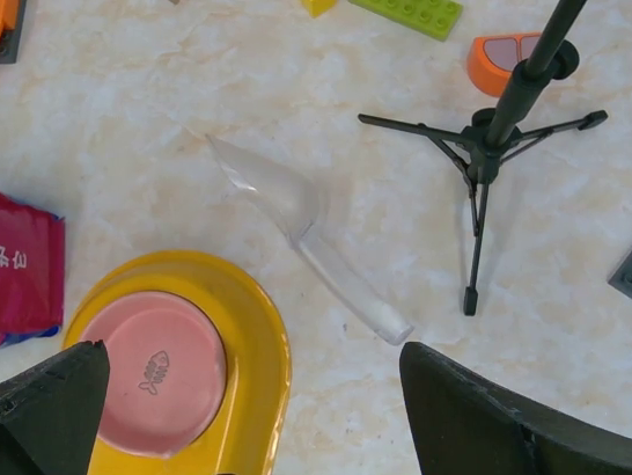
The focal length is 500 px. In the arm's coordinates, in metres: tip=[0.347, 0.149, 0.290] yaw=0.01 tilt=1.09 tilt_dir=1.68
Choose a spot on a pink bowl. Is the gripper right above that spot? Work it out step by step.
Pink bowl: at (166, 391)
Where the gripper would land: (319, 376)
Gap right in the image ~ -0.126 m
Gap up in the image ~ -0.012 m
Image right, in the arm's axes = (cos(yaw), sin(yaw)) = (cos(0.01), sin(0.01)) = (1.000, 0.010)
Image up, in the arm's axes = (-sin(yaw), cos(yaw)) = (-0.010, 1.000)
Move = gap right * image right + gap up * image up = -0.126 * (1.000, 0.010) + (-0.012) * (-0.010, 1.000) = (-0.126, -0.013) m
Target = tip + move = (0.347, 0.149) + (-0.126, -0.013) = (0.221, 0.136) m
Distance to move = sqrt((-0.126)**2 + (-0.013)**2) = 0.127 m
Lined up (within 0.02 m)? 0.127 >= 0.02, so no
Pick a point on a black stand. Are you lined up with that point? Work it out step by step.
Black stand: at (492, 138)
Where the gripper would land: (319, 376)
Gap right in the image ~ 0.125 m
Gap up in the image ~ 0.152 m
Image right, in the arm's axes = (cos(yaw), sin(yaw)) = (cos(0.01), sin(0.01)) = (1.000, 0.010)
Image up, in the arm's axes = (-sin(yaw), cos(yaw)) = (-0.010, 1.000)
Move = gap right * image right + gap up * image up = 0.125 * (1.000, 0.010) + 0.152 * (-0.010, 1.000) = (0.123, 0.153) m
Target = tip + move = (0.347, 0.149) + (0.123, 0.153) = (0.470, 0.302) m
Distance to move = sqrt(0.123**2 + 0.153**2) = 0.196 m
Lined up (within 0.02 m)? 0.196 >= 0.02, so no
